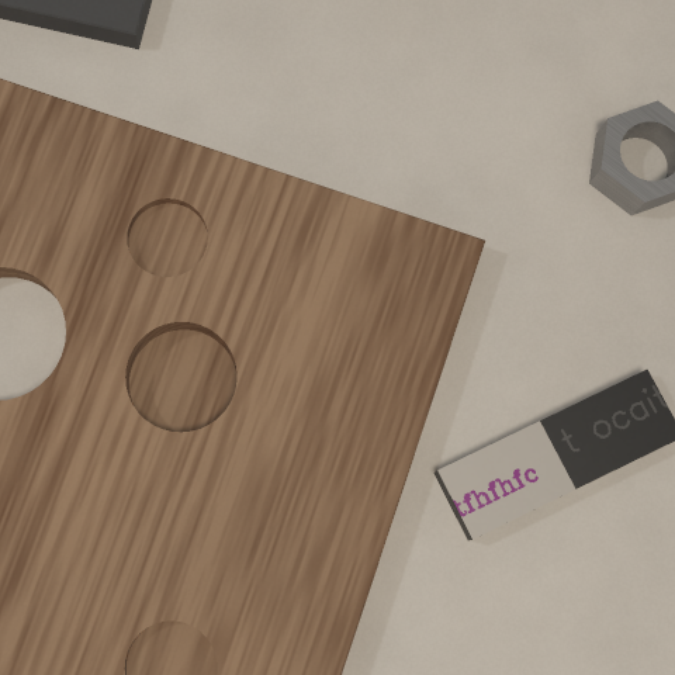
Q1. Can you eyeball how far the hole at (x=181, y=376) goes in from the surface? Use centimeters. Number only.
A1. 1.1

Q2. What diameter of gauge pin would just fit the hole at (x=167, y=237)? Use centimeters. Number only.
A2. 2.2

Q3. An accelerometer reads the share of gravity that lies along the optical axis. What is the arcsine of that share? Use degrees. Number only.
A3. 79

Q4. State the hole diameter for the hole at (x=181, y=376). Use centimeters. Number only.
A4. 3.0

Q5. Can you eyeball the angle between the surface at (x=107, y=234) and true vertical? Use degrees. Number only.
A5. 90

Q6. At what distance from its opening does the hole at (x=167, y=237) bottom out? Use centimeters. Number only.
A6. 0.5

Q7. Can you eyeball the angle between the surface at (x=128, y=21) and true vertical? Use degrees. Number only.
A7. 89

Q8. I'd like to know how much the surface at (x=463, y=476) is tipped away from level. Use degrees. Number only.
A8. 0

